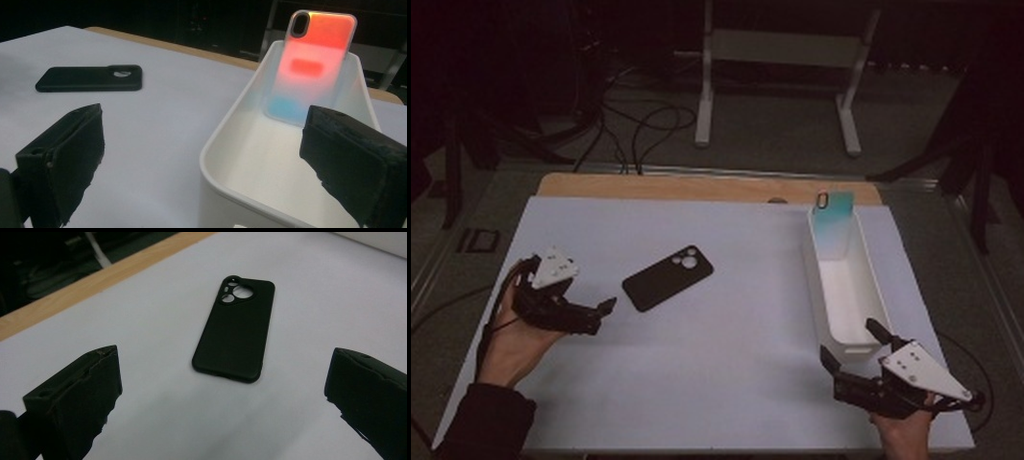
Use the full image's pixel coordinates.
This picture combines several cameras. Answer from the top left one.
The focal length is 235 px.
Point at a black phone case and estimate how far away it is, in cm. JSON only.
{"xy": [89, 77], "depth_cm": 38.5}
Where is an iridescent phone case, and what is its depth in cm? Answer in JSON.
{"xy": [312, 66], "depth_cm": 30.0}
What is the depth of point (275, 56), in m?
0.31
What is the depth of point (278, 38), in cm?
162.3
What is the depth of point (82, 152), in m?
0.08
